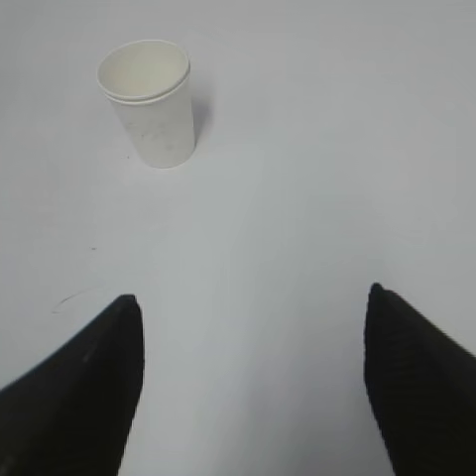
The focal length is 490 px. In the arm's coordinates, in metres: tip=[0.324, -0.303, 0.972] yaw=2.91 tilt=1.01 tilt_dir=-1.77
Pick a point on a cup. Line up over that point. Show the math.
Cup: at (149, 102)
Going straight down, the gripper lands at: (268, 450)
Gap right in the image ≈ -0.080 m
Gap up in the image ≈ 0.228 m
Image right, in the arm's axes = (cos(yaw), sin(yaw)) = (cos(2.91), sin(2.91)) = (-0.973, 0.230)
Image up, in the arm's axes = (-sin(yaw), cos(yaw)) = (-0.230, -0.973)
Move = gap right * image right + gap up * image up = -0.080 * (-0.973, 0.230) + 0.228 * (-0.230, -0.973) = (0.025, -0.240) m
New position = tip + move = (0.324, -0.303) + (0.025, -0.240) = (0.349, -0.543) m
Distance to move = sqrt(0.025^2 + (-0.240)^2) = 0.241 m
Lined up before the move (within 0.02 m)? 0.241 >= 0.02, so no
